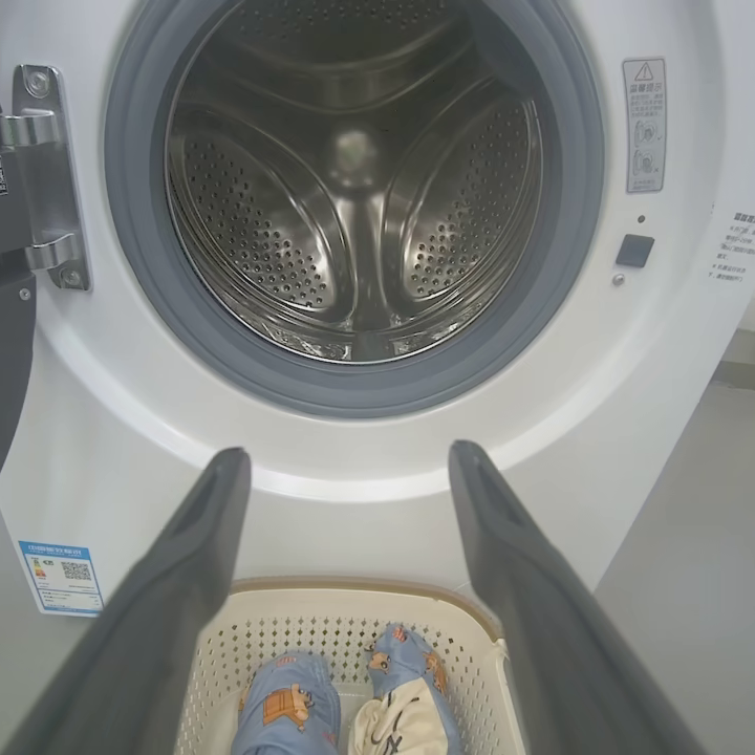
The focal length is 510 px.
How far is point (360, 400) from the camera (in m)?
0.432
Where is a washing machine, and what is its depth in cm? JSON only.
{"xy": [114, 237], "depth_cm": 35.6}
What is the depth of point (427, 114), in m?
0.624
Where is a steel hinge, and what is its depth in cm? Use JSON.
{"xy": [30, 132], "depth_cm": 29.8}
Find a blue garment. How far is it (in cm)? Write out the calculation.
Pixel: (292, 700)
Endpoints: (240, 703), (339, 703)
Size in pixels = 339 - 240 = 99 px
True size ≈ 9.1 cm
Depth = focal length · true size / size in pixels = 510 · 9.1 / 99 = 46.9 cm
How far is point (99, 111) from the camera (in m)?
0.315
